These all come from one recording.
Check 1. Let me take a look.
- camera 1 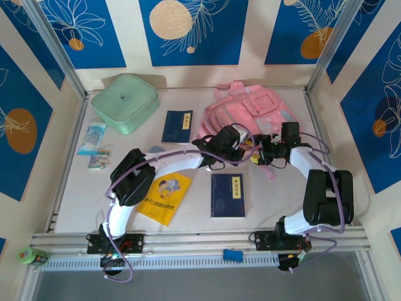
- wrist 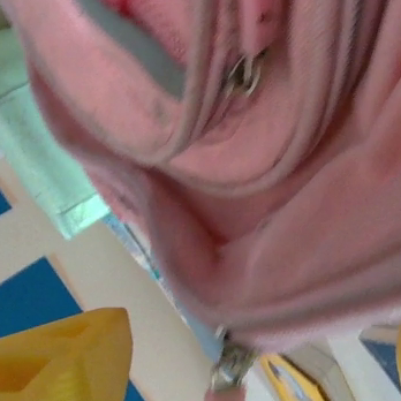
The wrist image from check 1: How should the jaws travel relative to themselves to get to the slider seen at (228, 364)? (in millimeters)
left: 8 millimeters; down: 13 millimeters; forward: 2 millimeters
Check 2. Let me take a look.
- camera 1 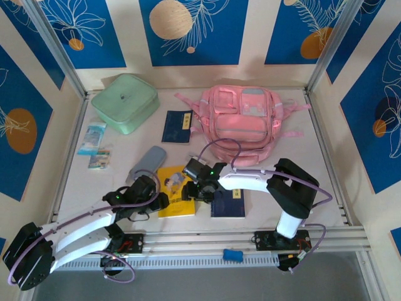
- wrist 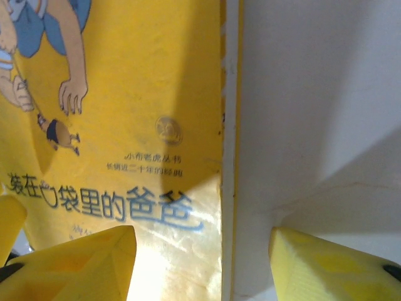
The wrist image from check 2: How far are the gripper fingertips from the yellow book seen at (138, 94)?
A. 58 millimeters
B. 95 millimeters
A
